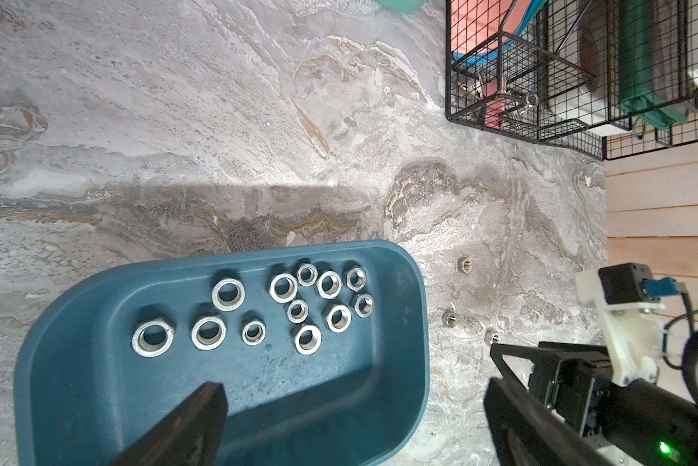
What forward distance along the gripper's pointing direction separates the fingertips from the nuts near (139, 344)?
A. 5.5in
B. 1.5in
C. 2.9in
C
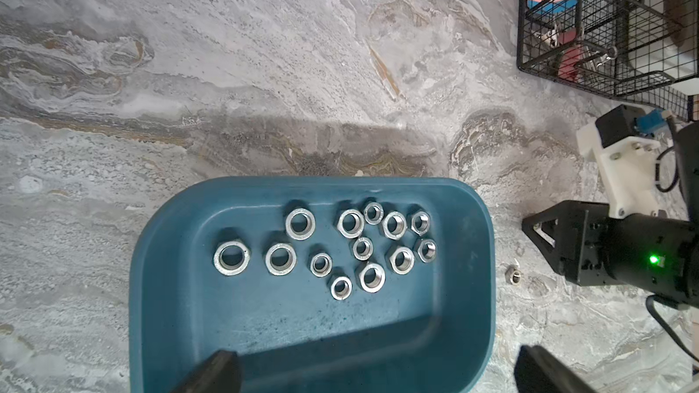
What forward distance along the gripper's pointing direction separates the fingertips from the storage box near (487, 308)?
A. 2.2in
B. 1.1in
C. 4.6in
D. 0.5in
C
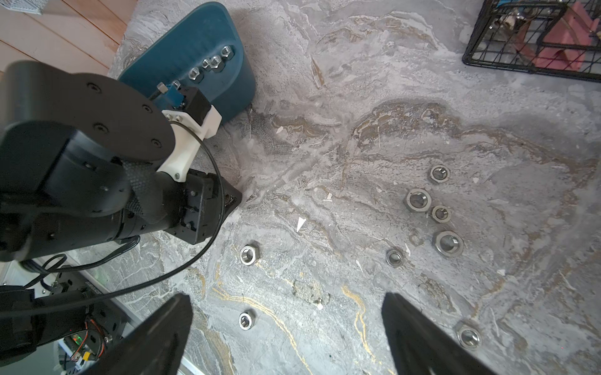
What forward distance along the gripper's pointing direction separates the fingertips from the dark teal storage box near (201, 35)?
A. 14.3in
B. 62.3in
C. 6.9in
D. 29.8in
A
